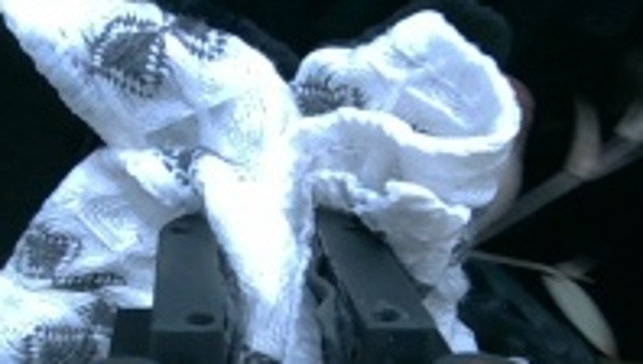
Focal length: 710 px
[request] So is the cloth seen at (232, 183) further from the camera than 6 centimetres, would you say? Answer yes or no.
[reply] Yes
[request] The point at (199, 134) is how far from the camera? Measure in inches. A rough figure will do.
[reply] 4 inches
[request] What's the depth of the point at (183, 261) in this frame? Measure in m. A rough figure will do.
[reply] 0.08 metres
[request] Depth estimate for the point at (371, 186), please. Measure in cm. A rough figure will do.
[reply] 10 centimetres
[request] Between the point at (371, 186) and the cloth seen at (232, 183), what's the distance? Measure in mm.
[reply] 19 millimetres
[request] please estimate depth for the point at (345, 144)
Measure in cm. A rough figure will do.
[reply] 9 centimetres
